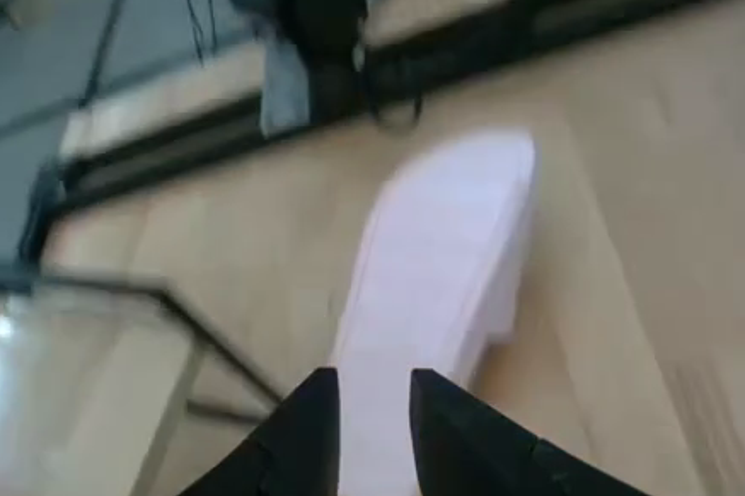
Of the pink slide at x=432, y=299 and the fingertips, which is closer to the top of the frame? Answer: The pink slide at x=432, y=299.
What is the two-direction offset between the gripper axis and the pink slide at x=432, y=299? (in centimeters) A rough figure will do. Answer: 5 centimeters to the right, then 5 centimeters down.
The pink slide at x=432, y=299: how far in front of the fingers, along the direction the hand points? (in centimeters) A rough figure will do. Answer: 20 centimeters.
